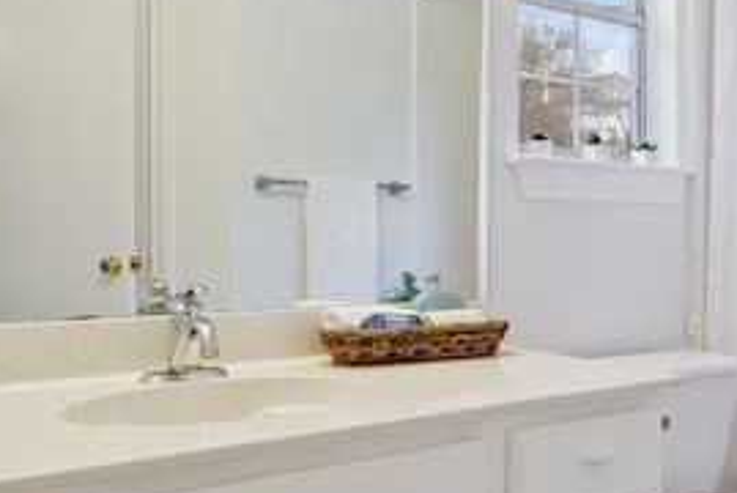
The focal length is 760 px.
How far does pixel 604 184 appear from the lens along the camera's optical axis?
1.97 m

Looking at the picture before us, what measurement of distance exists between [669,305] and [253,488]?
61.5 inches

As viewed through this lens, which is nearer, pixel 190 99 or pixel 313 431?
pixel 313 431

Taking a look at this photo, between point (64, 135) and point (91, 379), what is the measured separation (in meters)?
0.41

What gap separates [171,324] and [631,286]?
125 cm

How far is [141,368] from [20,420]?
1.07ft

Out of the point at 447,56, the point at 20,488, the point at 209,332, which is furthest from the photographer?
the point at 447,56

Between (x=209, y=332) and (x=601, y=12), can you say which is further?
(x=601, y=12)

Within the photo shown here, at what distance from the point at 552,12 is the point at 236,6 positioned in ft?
3.18

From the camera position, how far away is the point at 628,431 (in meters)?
1.22

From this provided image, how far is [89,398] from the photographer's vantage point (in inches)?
47.7

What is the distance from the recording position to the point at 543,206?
6.19 ft

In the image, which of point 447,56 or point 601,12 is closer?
point 447,56

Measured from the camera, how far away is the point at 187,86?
4.71 ft

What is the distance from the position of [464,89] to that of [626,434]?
88cm

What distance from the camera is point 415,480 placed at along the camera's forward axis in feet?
3.37

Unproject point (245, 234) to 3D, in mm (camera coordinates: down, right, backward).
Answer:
(-25, -226, -1492)

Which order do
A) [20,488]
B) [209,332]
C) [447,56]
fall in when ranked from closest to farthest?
[20,488], [209,332], [447,56]

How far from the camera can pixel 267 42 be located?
4.94 ft

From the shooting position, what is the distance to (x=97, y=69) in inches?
54.3

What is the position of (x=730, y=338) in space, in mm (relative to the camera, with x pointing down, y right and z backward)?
(263, 1042, -2064)

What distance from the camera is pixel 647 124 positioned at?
7.21ft

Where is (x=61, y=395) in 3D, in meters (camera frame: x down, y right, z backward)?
(0.23, -0.46, -1.24)
